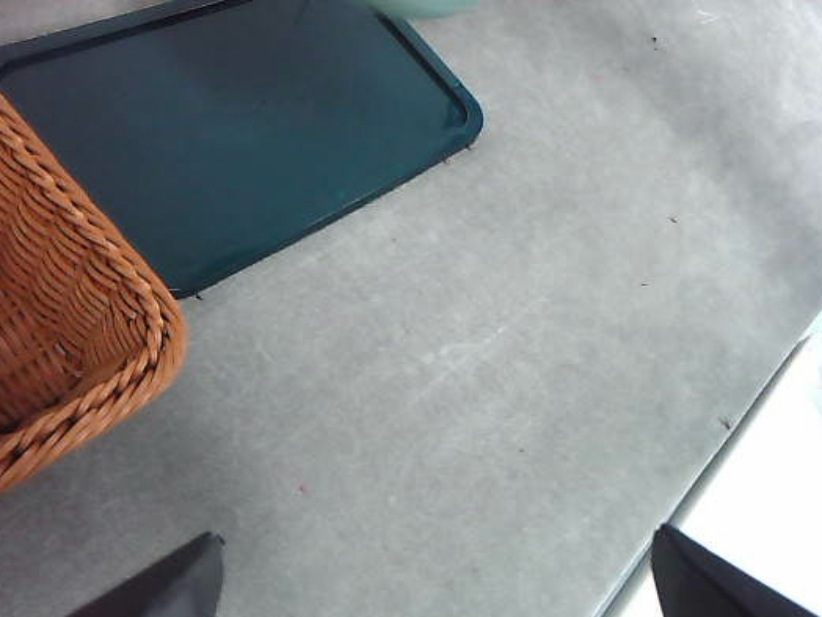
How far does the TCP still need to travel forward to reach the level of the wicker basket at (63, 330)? 19.3 centimetres
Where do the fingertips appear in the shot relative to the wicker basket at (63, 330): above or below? below
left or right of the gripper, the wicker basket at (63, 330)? left
